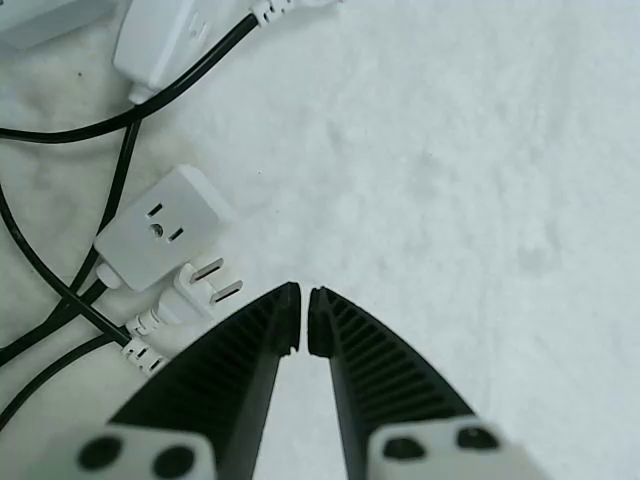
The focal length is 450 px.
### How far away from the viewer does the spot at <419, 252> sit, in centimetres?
I'd estimate 19.7cm.

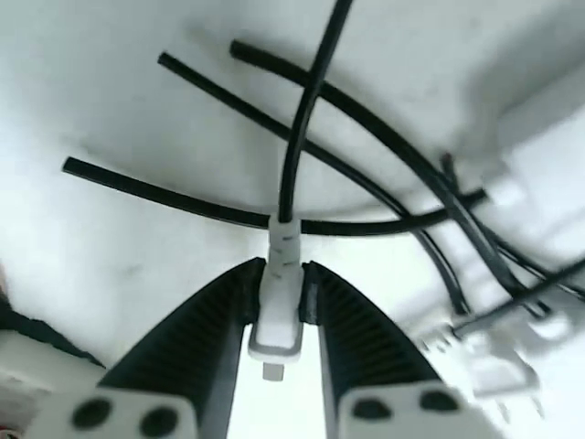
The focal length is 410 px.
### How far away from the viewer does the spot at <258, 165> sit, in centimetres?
I'd estimate 12.4cm.

